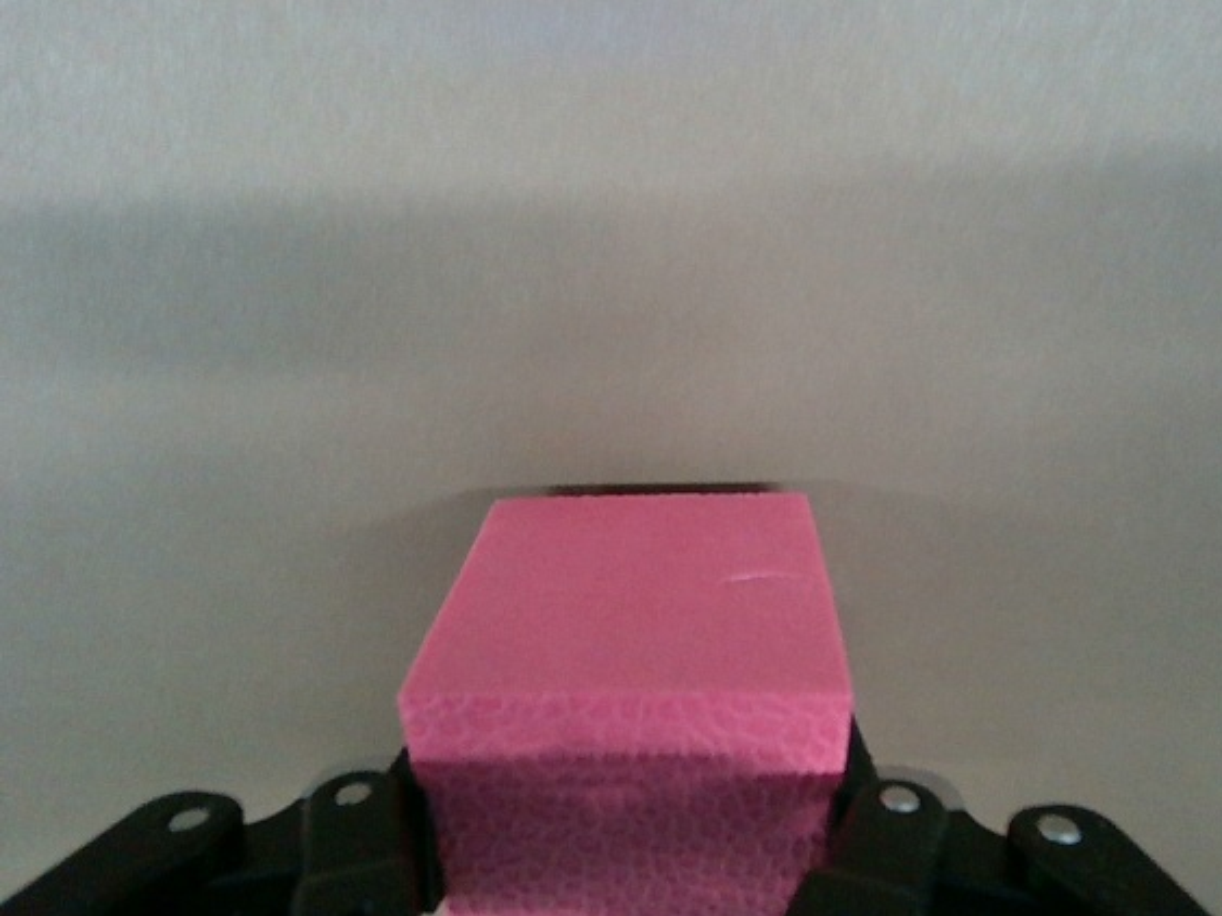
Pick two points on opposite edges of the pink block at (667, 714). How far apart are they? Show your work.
Real size ≈ 5.9 cm
Edge pixels: (402, 719), (849, 712)
Apparent size = √((849 - 402)² + (719 - 712)²) = 447 px
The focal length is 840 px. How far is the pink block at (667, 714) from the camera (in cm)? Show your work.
Distance = focal length · real size / apparent size = 840 · 5.9 / 447 = 11.1 cm
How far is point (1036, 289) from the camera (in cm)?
15.7
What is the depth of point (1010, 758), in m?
0.195
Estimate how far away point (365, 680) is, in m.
0.188
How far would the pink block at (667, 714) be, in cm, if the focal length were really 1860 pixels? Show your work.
Distance = focal length · real size / apparent size = 1860 · 5.9 / 447 = 24.6 cm
